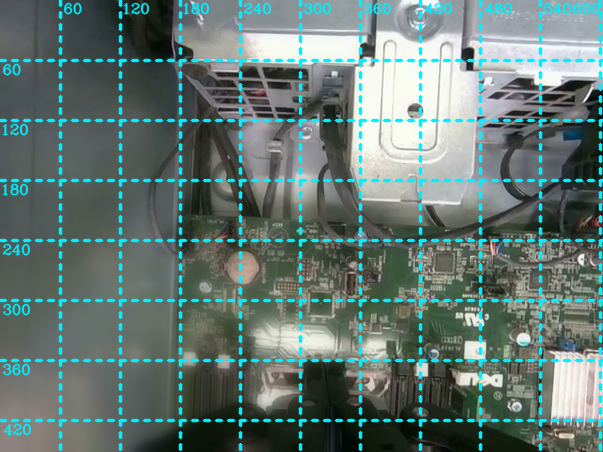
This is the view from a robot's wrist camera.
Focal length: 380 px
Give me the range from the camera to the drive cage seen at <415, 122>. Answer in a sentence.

It's about 145 mm away.

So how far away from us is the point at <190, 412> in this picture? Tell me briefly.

227 mm.

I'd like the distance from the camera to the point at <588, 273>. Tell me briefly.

225 mm or so.

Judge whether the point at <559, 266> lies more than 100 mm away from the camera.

Yes.

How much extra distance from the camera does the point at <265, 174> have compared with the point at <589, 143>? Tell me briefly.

Close to 77 mm.

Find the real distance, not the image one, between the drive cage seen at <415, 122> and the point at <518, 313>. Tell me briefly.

Straight line: 152 mm.

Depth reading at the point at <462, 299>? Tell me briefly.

Maybe 228 mm.

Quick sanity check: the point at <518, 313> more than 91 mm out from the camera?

Yes.

